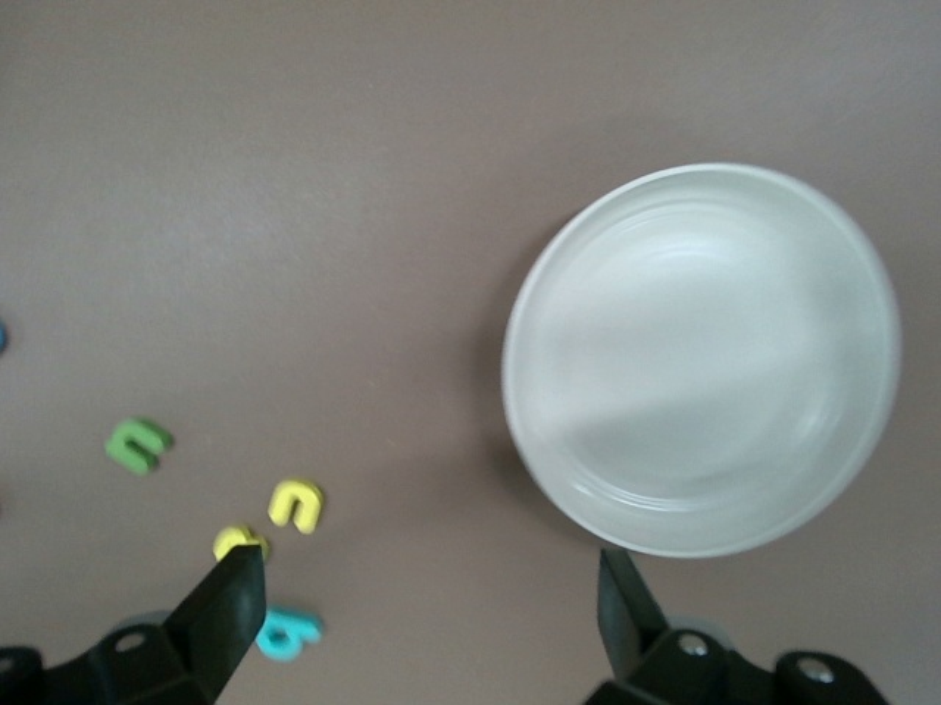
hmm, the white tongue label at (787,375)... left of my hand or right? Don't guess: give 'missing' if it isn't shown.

missing

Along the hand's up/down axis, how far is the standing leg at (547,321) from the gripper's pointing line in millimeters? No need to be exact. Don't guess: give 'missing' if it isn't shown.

missing

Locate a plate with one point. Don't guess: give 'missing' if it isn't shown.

(703,362)

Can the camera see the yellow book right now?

No

